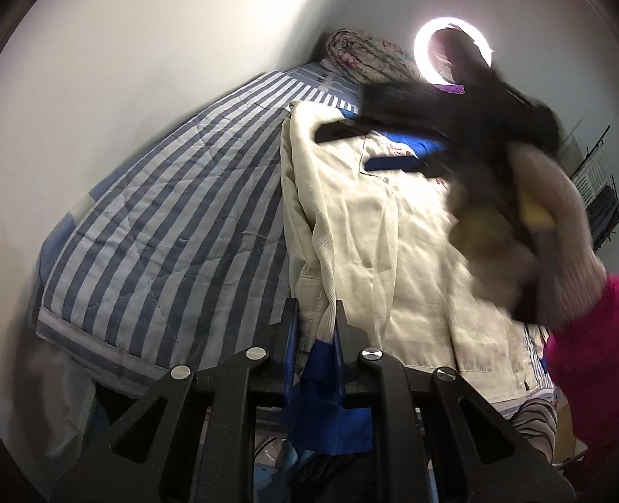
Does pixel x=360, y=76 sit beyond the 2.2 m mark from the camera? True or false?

False.

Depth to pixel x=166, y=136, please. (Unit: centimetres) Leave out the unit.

28.4

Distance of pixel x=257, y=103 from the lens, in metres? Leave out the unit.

0.402

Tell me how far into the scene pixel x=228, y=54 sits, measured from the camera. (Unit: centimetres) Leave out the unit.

30.0

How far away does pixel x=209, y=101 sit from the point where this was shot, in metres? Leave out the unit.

0.354

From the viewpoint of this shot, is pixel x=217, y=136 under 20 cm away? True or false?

False.

